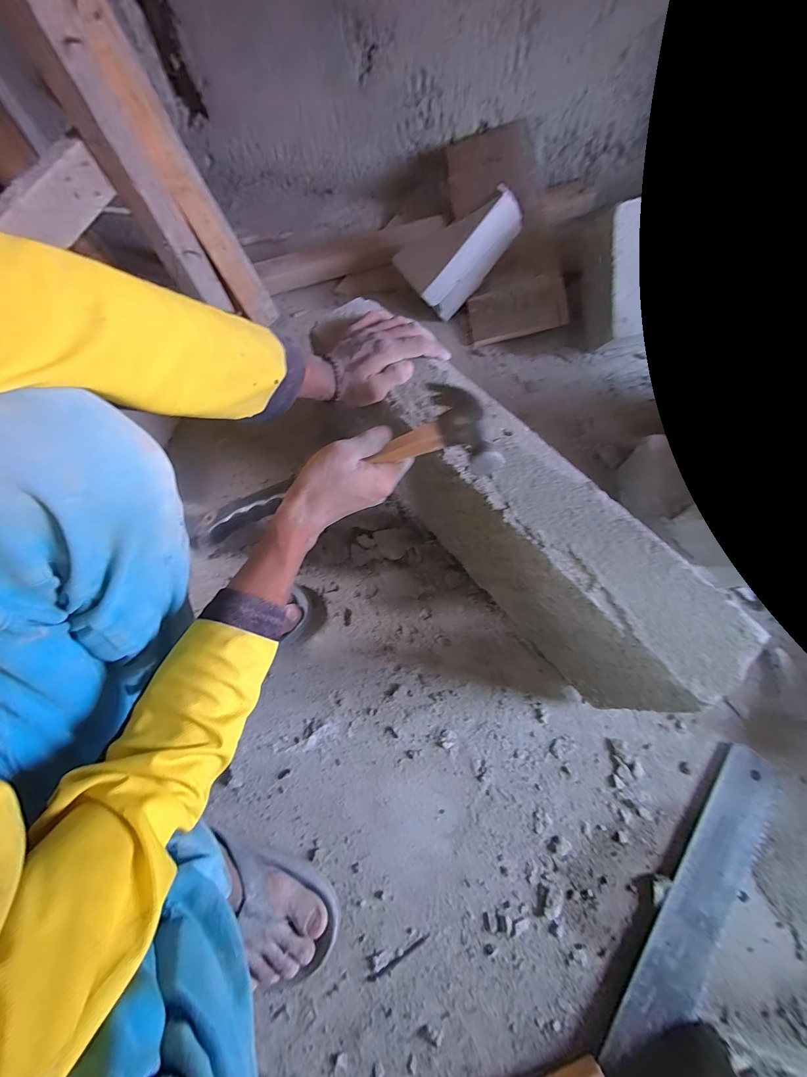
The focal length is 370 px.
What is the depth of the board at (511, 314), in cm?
73.9
